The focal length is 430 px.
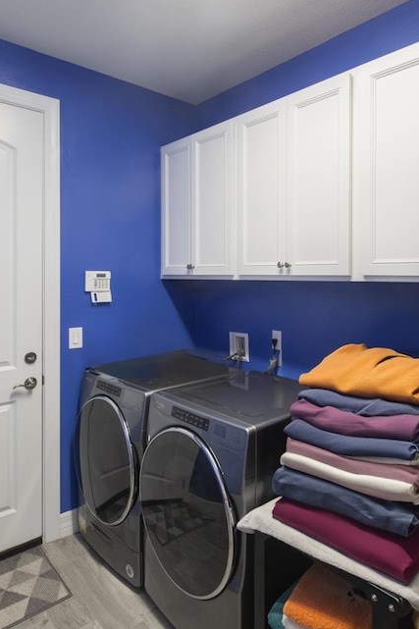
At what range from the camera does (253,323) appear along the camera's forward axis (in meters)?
2.38

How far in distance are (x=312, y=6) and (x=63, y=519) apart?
2.71m

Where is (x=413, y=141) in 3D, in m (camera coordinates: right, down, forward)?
(0.66, -0.56, 1.32)

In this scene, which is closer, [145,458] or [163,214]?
[145,458]

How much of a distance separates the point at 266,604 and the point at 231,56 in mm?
2331

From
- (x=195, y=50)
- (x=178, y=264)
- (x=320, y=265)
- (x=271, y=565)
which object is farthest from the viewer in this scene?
(x=178, y=264)

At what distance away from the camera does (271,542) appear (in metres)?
1.31

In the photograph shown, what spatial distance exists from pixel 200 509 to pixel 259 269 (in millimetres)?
997

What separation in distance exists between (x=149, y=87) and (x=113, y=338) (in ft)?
4.90

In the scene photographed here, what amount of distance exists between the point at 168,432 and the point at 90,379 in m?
0.77

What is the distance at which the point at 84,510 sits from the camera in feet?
7.41

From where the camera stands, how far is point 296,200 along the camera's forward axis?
1.71 metres

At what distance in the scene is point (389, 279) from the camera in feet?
4.64

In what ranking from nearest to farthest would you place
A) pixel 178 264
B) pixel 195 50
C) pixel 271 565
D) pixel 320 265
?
pixel 271 565, pixel 320 265, pixel 195 50, pixel 178 264

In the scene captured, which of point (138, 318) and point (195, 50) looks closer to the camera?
point (195, 50)

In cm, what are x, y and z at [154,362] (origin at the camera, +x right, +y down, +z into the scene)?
(-30, 27, 243)

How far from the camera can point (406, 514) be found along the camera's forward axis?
3.25 ft

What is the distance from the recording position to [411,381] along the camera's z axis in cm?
114

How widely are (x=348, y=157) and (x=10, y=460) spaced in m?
2.09

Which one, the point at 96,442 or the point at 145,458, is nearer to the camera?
the point at 145,458

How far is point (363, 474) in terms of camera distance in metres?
1.09

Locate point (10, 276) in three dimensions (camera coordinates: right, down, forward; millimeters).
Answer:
(-957, -187, 2161)

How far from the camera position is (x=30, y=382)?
2.23 meters
